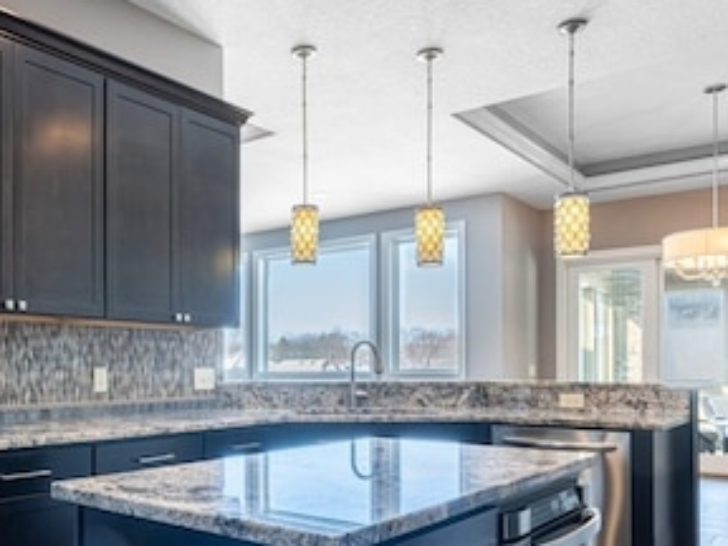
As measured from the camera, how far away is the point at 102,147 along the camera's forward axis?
3106 millimetres

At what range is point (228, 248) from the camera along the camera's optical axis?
152 inches

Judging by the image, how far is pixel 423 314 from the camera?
27.1 feet

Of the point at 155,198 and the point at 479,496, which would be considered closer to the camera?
the point at 479,496

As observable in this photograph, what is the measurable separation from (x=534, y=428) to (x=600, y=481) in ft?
1.18

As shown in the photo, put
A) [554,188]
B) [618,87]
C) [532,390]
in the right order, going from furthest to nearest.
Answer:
[554,188]
[618,87]
[532,390]

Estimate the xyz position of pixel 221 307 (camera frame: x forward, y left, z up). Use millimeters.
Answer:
(3769, 767, -183)

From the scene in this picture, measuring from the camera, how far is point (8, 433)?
7.70ft

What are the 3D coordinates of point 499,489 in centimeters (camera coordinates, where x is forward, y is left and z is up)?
(149, -26, -44)

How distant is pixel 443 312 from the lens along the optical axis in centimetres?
816

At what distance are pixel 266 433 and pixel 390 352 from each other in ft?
15.7

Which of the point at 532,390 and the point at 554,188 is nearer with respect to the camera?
the point at 532,390

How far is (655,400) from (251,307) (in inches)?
243

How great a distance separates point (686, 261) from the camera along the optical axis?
5748 millimetres

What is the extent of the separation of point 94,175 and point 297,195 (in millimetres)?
4520

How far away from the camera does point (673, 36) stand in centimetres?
437

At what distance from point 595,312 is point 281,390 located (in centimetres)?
511

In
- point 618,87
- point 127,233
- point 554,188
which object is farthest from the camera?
point 554,188

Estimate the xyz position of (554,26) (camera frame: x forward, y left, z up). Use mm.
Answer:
(4155, -900, 1215)

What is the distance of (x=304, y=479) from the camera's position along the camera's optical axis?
60.1 inches

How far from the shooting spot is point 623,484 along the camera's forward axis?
11.1 feet

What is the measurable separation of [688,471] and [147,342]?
279cm

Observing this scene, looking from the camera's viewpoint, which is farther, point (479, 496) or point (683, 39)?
point (683, 39)
